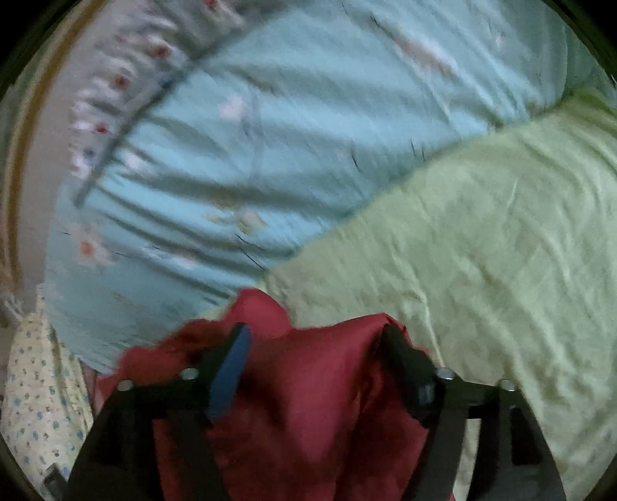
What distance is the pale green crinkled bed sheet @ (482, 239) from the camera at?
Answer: 17.2 cm
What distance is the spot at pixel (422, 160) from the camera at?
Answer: 23.9 cm
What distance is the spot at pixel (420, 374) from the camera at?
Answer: 7.4 cm
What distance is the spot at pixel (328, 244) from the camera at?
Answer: 27.1 cm
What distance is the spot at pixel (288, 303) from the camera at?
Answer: 27.4 cm
